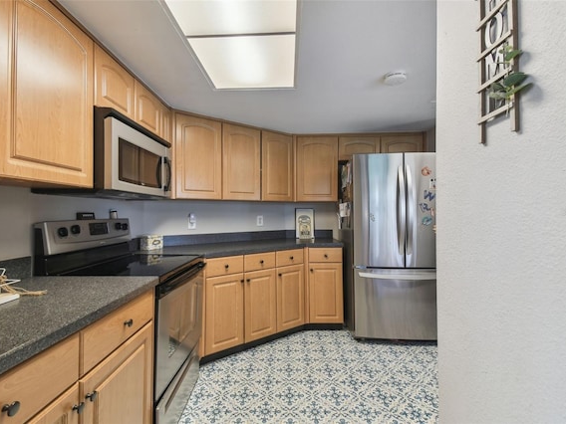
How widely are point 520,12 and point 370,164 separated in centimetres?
192

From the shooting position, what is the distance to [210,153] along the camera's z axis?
2.40m

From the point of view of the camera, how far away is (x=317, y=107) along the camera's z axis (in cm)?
223

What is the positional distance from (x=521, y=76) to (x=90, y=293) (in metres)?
1.39

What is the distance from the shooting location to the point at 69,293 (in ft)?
3.44

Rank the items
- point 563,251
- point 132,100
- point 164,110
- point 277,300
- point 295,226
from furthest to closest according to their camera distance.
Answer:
1. point 295,226
2. point 277,300
3. point 164,110
4. point 132,100
5. point 563,251

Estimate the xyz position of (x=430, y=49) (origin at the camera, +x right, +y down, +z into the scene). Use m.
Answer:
(0.76, -0.83, 1.43)

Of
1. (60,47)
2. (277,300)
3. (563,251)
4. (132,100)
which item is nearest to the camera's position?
(563,251)

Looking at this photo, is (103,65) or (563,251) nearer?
(563,251)

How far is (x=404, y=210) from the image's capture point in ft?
7.72

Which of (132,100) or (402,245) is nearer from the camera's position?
(132,100)

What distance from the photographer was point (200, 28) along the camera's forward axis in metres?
1.21

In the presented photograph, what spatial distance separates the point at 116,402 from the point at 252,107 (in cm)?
199

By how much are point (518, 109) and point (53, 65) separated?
60.3 inches

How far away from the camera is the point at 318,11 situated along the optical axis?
115 cm

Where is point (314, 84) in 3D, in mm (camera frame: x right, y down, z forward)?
(203, -830, 1803)

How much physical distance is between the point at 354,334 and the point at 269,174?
66.2 inches

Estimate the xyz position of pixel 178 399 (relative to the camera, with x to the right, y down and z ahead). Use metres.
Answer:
(-0.58, 1.04, 1.53)

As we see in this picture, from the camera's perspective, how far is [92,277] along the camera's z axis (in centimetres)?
128

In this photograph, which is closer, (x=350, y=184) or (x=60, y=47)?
(x=60, y=47)

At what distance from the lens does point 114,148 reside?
53.4 inches

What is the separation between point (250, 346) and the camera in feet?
7.61

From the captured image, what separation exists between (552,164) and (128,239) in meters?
2.25
